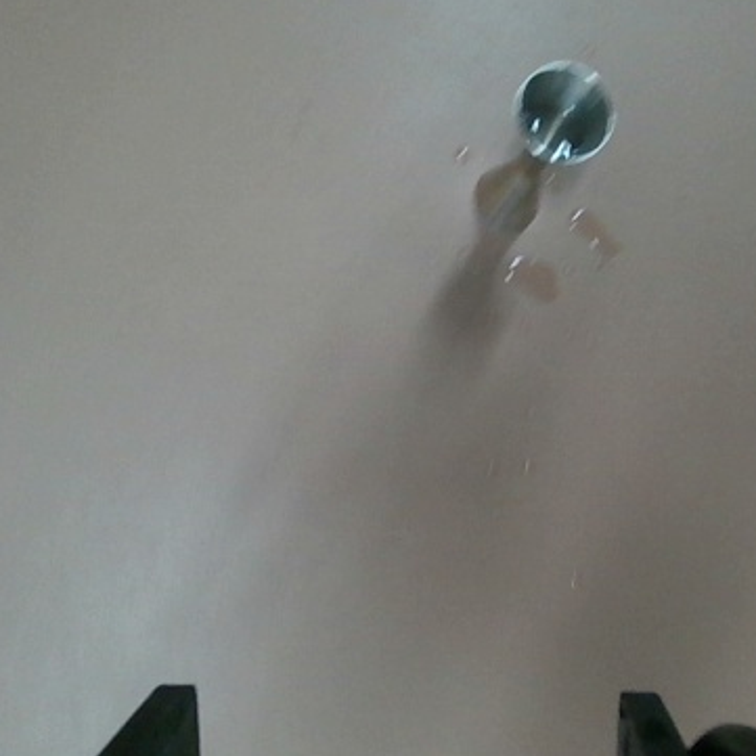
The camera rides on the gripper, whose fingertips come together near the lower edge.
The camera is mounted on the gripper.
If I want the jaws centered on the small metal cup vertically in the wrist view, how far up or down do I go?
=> Shift 19.7 cm up to line up.
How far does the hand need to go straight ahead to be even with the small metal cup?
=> Still 24.3 cm.
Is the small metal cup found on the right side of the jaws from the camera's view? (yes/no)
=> yes
